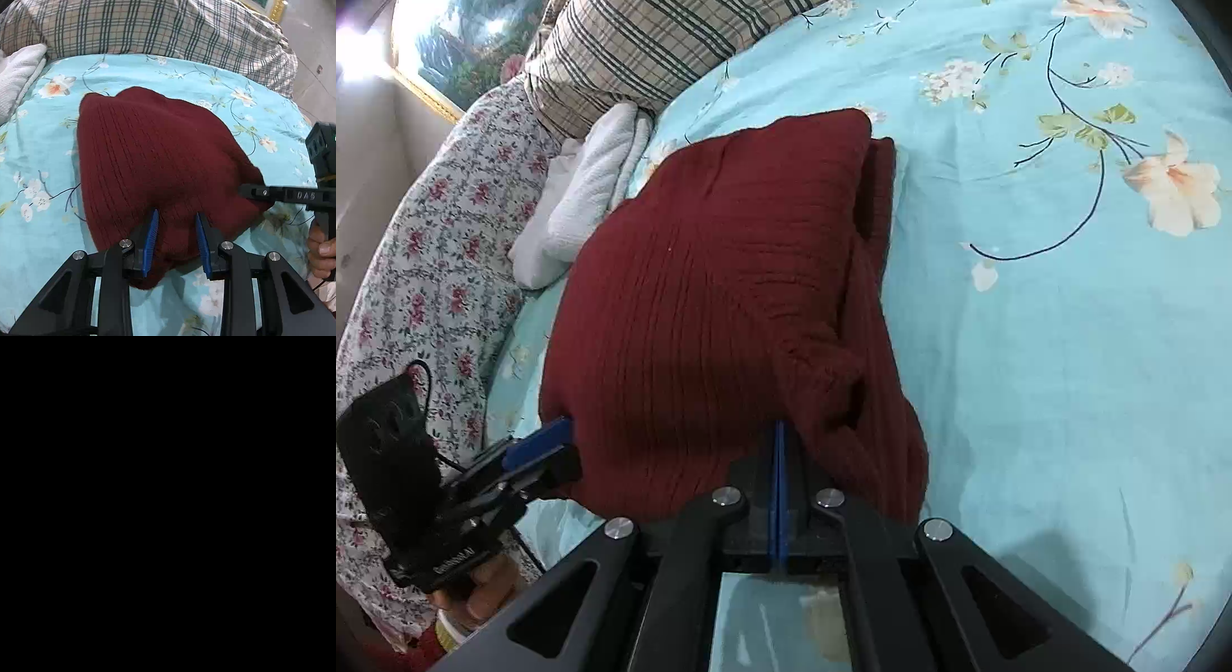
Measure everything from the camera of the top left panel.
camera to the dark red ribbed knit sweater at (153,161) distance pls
5.0 inches.

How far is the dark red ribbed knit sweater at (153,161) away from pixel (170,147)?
0.9 inches.

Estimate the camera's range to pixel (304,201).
4.7 inches.

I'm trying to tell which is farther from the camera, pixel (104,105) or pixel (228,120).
Pixel (228,120).

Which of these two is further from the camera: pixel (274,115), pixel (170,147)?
Pixel (274,115).

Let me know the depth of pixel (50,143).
7.7 inches.

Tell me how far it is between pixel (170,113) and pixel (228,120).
9.4 inches.

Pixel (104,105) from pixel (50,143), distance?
4.6 inches.

